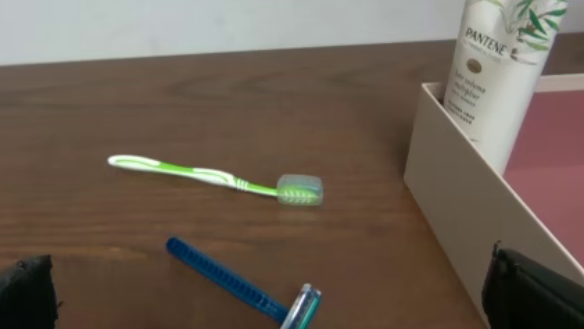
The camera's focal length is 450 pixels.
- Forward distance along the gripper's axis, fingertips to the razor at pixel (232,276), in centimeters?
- roughly 14.4 cm
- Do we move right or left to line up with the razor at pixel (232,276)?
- left
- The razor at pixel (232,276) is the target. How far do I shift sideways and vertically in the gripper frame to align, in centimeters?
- 1.8 cm left and 14.8 cm down
